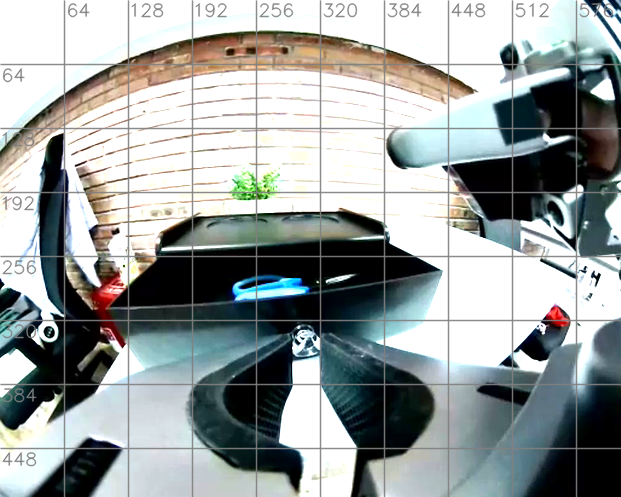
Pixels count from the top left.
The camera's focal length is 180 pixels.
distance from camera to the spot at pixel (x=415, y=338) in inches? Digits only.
6.3
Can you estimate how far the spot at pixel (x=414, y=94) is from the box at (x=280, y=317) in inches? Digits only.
37.7
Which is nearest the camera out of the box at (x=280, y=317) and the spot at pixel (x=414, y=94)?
box at (x=280, y=317)
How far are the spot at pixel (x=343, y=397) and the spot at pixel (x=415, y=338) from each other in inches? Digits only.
4.9
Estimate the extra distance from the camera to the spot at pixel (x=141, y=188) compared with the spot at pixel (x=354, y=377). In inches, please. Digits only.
18.2
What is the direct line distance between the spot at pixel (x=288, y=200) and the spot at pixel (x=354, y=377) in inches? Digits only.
25.2
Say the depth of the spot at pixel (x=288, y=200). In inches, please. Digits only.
25.8
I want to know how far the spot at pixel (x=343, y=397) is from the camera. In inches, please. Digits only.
3.0
